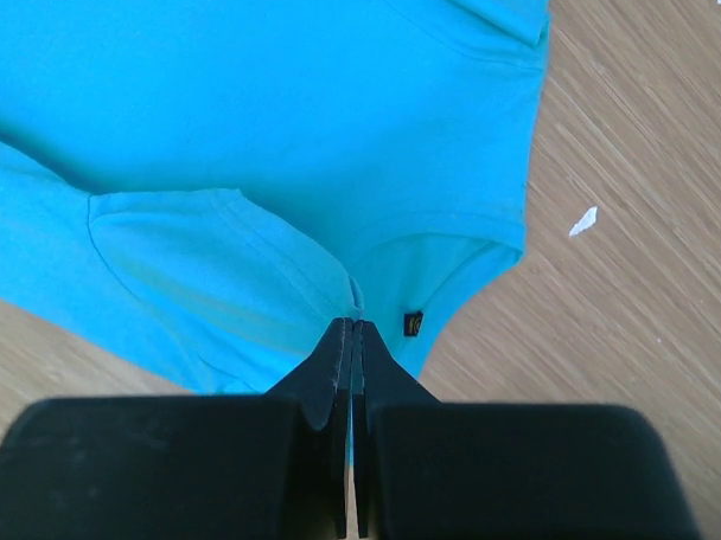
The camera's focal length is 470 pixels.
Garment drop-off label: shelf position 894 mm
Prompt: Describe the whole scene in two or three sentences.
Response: A bright blue garment lies on a wood-grain surface, with one part folded over and a small dark tag visible near an opening. Dark gripper jaws come in from the bottom edge, with their tips meeting at the fabric. A small white fleck sits on the surface to the right of the garment.

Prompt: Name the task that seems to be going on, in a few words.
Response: Handling or folding a garment

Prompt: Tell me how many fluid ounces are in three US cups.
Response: Three US cups contain 24 US fluid ounces.

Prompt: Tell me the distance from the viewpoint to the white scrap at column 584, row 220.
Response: 34.5 centimetres.

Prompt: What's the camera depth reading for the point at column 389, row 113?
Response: 31.2 centimetres.

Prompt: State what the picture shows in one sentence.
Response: The picture shows a dark gripper at a piece of blue clothing spread on a wood-grain surface.

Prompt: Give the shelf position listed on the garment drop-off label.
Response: 894 mm

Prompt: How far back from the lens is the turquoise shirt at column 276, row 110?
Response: 30.1 centimetres.

